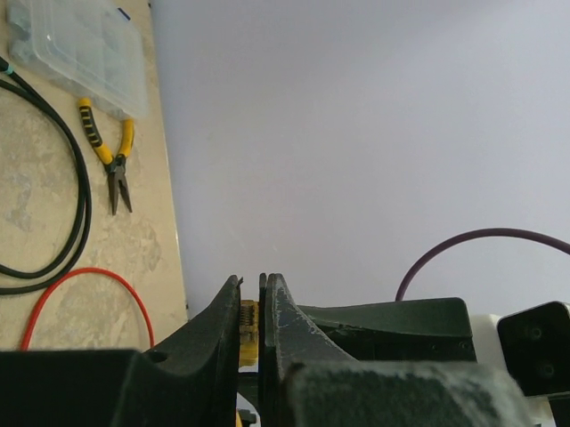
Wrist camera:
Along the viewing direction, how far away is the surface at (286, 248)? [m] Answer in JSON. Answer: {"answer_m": 0.735}
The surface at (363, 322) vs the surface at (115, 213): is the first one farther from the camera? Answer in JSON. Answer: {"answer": false}
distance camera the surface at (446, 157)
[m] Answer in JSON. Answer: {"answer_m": 0.692}
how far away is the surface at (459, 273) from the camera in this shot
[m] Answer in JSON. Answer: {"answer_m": 0.685}
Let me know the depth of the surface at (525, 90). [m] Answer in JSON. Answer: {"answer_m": 0.673}
